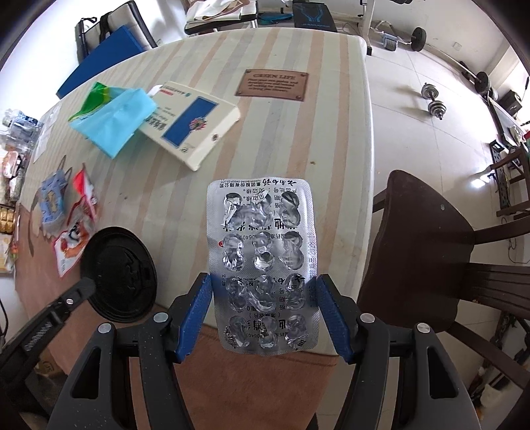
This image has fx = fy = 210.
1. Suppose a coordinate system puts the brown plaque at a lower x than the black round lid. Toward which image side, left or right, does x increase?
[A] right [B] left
[B] left
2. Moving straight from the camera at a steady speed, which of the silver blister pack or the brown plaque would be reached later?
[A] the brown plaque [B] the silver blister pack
[A] the brown plaque
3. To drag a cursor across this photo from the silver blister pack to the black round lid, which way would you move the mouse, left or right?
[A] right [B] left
[B] left
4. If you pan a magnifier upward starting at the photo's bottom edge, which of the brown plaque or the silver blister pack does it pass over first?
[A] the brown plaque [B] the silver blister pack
[B] the silver blister pack
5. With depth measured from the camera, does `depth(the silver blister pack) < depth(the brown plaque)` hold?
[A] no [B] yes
[B] yes
